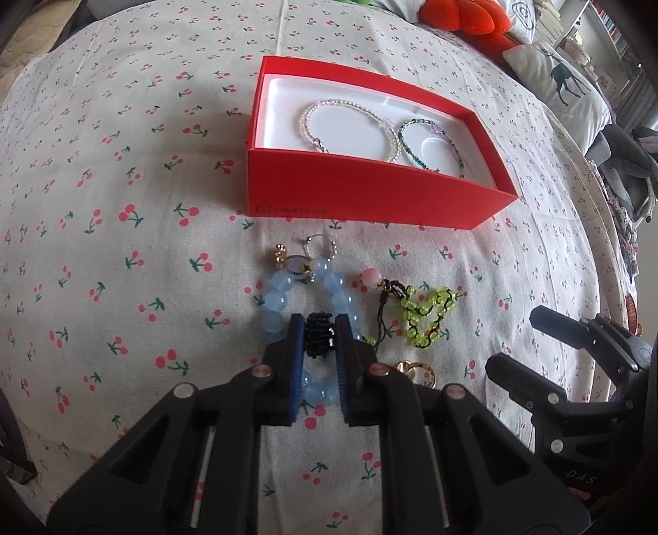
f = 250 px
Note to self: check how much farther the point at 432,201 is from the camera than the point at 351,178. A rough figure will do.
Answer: 0.02 m.
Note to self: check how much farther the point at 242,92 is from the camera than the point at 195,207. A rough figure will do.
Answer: 0.04 m.
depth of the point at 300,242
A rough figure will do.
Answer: 0.14 m.
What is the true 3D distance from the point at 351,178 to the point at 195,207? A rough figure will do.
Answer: 0.09 m.
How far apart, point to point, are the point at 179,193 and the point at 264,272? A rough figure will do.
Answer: 0.07 m.
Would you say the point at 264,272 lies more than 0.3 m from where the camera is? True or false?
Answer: False.
